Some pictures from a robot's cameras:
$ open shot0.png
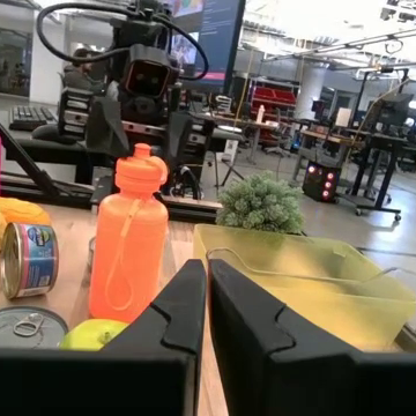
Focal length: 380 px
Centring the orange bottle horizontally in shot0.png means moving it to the right.
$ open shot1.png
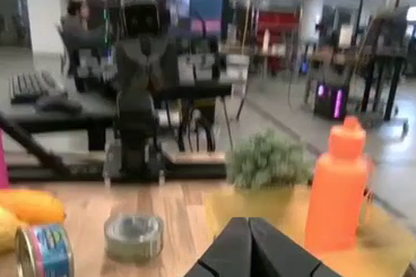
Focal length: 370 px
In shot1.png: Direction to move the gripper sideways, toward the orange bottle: right.
